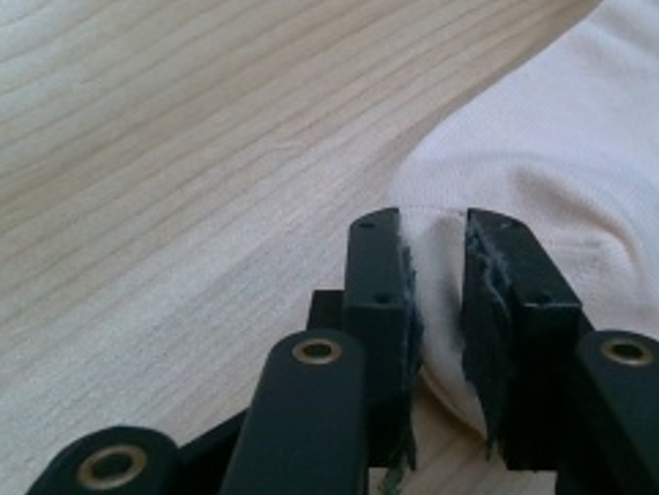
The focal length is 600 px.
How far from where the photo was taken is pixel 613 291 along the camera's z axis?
0.328ft

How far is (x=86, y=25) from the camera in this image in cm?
13.6

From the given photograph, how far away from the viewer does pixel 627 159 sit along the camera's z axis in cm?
13.3

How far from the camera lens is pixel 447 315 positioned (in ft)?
0.313

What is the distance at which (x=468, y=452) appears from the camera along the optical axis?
0.105m

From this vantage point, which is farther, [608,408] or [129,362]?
[129,362]

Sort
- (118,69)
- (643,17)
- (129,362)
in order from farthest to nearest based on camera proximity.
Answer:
(643,17) → (118,69) → (129,362)

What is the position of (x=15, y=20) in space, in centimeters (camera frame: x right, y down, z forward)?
(-6.7, -4.9, 13.3)

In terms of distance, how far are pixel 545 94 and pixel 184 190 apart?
3.39 inches

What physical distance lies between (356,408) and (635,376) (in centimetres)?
3.2

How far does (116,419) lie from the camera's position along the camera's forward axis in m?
0.099

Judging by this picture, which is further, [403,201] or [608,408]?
[403,201]

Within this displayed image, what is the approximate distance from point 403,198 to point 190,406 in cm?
5.1

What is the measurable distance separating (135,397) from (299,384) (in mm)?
47

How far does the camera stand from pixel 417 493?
10.2 centimetres

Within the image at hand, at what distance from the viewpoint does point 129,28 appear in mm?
138

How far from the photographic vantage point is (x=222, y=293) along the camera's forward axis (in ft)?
0.369

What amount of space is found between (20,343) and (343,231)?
0.061 m

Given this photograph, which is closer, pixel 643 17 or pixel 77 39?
pixel 77 39

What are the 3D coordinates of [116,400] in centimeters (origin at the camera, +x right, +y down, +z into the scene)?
(-3.5, 2.5, 10.1)

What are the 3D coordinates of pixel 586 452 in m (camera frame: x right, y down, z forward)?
(0.030, 0.024, 0.067)

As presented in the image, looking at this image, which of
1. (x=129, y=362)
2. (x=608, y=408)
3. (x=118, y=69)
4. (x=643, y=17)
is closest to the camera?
(x=608, y=408)

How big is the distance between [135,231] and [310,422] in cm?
6.8
